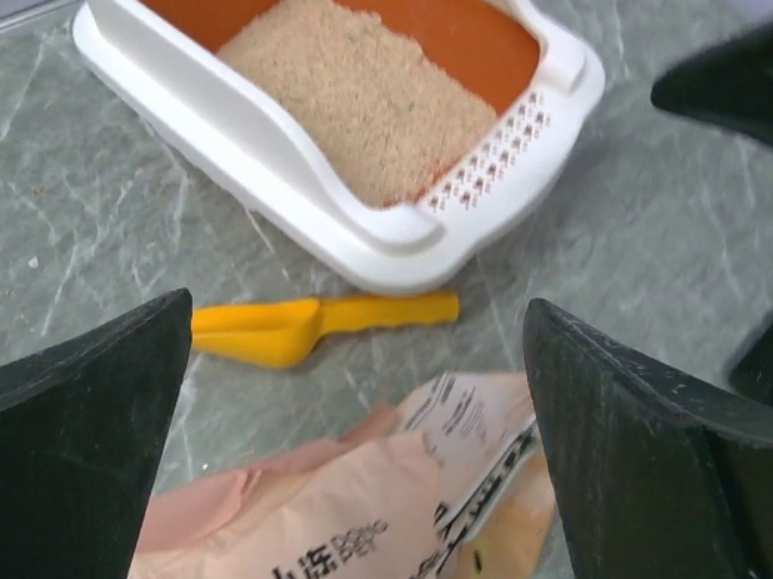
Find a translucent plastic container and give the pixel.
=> not in this picture
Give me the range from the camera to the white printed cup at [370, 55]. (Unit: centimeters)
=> not in the image
